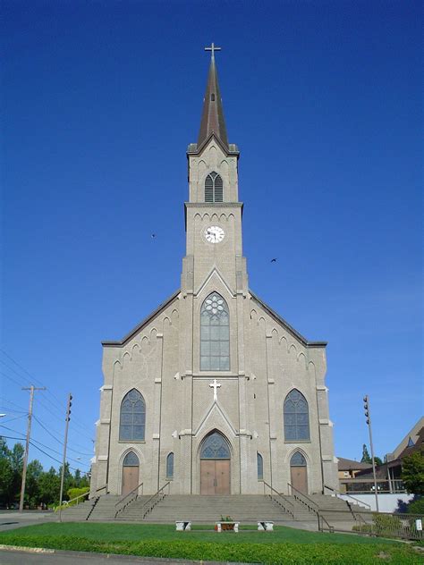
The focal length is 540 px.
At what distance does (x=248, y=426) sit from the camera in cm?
3425

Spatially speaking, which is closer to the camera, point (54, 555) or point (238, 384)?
point (54, 555)

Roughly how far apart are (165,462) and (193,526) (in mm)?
11050

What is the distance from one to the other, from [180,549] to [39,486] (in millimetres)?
57215

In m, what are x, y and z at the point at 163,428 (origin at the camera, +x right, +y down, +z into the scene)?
(-3.18, 9.54, 35.44)

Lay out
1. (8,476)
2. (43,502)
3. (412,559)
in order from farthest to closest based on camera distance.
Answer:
(43,502) → (8,476) → (412,559)

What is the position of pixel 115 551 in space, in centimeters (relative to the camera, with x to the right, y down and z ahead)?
(-252, 703, 1421)

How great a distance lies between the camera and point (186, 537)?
57.4ft

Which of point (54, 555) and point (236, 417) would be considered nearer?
point (54, 555)

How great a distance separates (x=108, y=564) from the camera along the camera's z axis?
509 inches

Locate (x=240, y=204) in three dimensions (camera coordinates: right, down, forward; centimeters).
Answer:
(211, -585, 4059)

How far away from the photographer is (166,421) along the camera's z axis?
35.6 m

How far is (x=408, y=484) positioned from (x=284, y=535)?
60.6ft

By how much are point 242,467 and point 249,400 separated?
13.8ft

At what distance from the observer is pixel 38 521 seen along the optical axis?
27.9 metres

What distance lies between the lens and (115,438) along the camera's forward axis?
35.2 metres

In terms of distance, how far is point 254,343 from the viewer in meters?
37.7

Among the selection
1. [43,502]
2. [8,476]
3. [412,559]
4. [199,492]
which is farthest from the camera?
[43,502]

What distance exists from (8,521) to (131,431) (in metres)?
9.52

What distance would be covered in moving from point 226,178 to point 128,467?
22089mm

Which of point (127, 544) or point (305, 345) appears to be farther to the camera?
point (305, 345)

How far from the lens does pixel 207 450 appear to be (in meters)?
34.0

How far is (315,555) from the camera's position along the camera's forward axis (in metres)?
13.2
